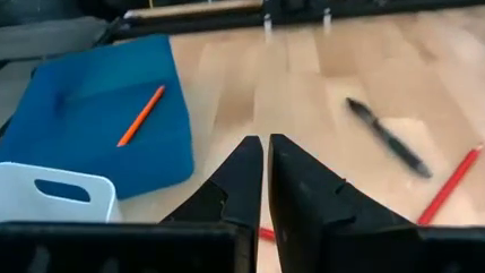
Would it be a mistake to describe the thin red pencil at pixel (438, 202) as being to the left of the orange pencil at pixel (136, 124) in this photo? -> yes
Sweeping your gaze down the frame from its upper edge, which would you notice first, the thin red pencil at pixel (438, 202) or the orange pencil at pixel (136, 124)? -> the orange pencil
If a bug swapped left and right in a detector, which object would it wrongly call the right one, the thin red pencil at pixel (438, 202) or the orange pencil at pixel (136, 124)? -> the orange pencil
